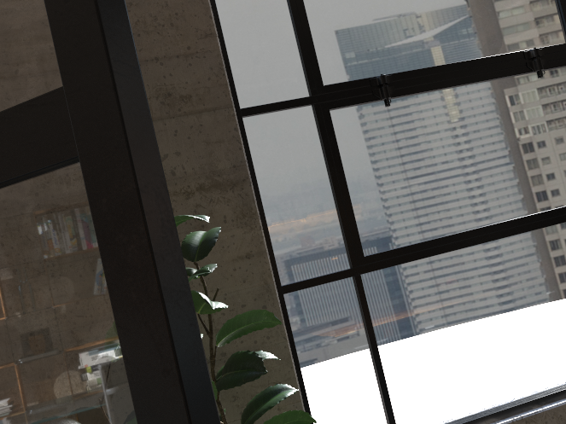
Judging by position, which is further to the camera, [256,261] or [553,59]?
[553,59]

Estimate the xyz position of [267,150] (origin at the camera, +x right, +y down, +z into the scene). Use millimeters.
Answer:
(-53, -214, 2626)

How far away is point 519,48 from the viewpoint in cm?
296

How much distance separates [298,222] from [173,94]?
0.61 metres

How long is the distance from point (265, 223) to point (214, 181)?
9.1 inches

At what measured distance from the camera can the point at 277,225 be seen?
261 centimetres

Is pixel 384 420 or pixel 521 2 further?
pixel 521 2

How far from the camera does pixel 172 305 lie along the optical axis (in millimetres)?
496

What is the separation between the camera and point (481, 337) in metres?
2.79

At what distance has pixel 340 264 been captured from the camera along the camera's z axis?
2660 millimetres

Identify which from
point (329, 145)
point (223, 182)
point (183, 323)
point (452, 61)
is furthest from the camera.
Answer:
point (452, 61)

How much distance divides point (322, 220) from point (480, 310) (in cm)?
69

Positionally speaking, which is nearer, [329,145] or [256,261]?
[256,261]

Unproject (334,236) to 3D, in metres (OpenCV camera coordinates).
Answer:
(0.18, 0.09, 2.66)

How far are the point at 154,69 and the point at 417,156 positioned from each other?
1.00 m

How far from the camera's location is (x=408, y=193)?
2763mm

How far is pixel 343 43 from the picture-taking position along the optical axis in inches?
108

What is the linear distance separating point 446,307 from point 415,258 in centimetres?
22

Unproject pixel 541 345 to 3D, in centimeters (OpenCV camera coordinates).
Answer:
(97, 50, 286)

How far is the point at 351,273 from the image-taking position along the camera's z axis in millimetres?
2659

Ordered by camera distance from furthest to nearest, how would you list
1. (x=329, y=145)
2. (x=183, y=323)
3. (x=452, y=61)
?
(x=452, y=61) → (x=329, y=145) → (x=183, y=323)

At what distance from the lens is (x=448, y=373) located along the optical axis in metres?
2.74

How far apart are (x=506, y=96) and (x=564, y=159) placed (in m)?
0.34
